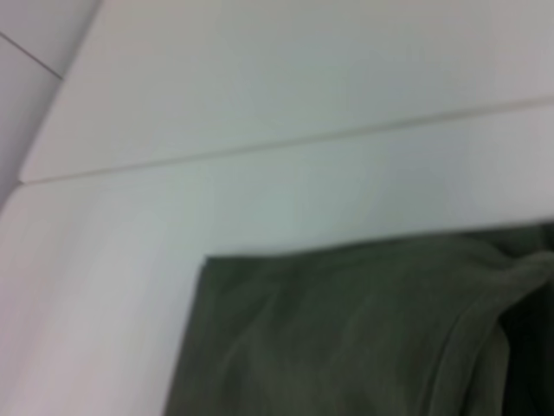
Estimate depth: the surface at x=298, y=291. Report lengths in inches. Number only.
13.5
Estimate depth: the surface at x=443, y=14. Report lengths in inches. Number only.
15.3
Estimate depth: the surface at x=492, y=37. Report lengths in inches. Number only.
13.9
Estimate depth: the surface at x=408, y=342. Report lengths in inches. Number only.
11.1
